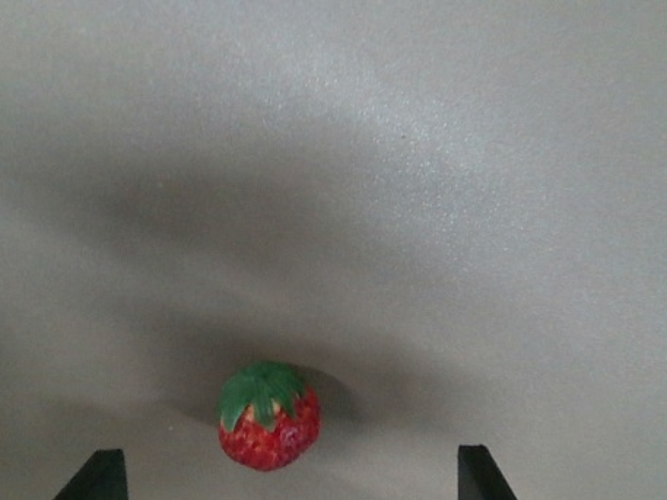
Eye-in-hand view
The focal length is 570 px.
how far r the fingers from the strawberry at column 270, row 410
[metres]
The strawberry at column 270, row 410 lies roughly 0.018 metres from the fingertips.
